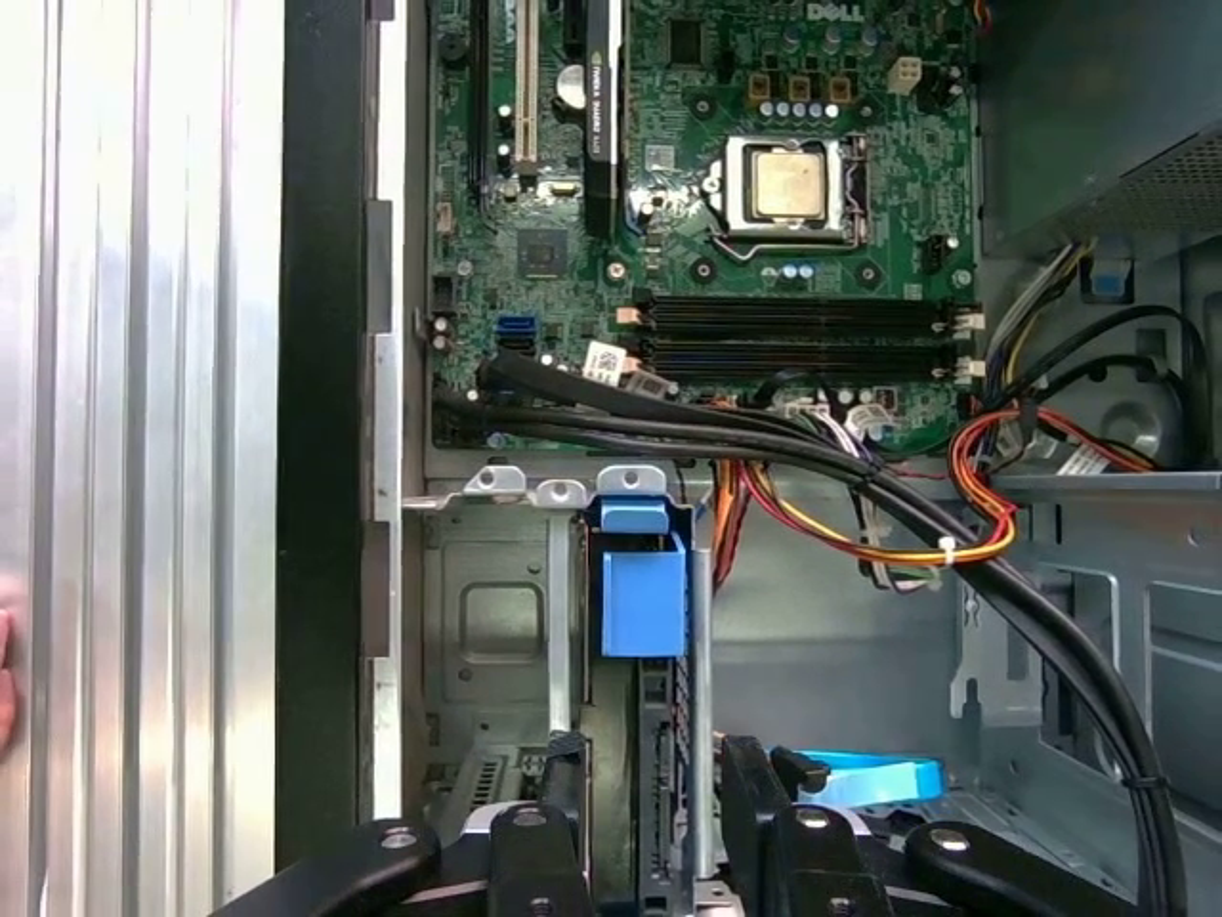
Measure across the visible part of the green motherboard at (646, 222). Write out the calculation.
Physical size: about 24.4 cm
Endpoints: (434, 221), (975, 224)
Apparent size = sqrt((975 - 434)^2 + (224 - 221)^2) = 541 px
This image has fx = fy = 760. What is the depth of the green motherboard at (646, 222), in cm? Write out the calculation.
Depth = focal length * physical size / apparent size = 760 * 24.4 / 541 = 34.3 cm
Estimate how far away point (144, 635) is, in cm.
33.4
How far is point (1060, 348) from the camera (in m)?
0.325
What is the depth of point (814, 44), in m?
0.340
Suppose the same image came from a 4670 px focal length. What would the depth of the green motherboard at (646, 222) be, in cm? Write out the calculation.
Depth = focal length * physical size / apparent size = 4670 * 24.4 / 541 = 210.6 cm
